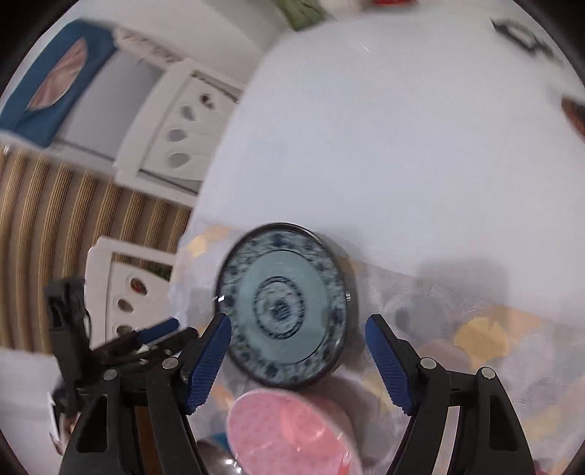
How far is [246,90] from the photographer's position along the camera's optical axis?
390 millimetres

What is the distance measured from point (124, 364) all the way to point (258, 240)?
0.186 meters

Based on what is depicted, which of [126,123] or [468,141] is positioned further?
[126,123]

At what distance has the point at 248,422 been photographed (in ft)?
0.592

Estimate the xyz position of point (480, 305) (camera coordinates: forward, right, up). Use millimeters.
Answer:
(133, 152, -39)

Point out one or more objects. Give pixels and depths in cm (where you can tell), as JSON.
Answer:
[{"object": "striped rug", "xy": [55, 233]}, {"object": "pink bowl", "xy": [288, 434], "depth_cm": 19.6}]

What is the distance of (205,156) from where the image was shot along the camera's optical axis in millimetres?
460

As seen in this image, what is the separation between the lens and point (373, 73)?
0.755 feet

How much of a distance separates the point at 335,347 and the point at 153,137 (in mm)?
516

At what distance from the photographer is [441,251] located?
165mm

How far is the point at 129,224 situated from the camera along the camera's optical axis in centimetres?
119.9

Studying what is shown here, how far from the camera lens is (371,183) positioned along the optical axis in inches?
8.33

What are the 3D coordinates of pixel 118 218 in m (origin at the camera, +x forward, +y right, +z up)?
(1.119, -1.123, 0.247)

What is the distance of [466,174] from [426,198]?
0.174 feet

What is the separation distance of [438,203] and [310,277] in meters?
0.142

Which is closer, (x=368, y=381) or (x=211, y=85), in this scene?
(x=368, y=381)

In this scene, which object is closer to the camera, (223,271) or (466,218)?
(466,218)

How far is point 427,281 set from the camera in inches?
6.47
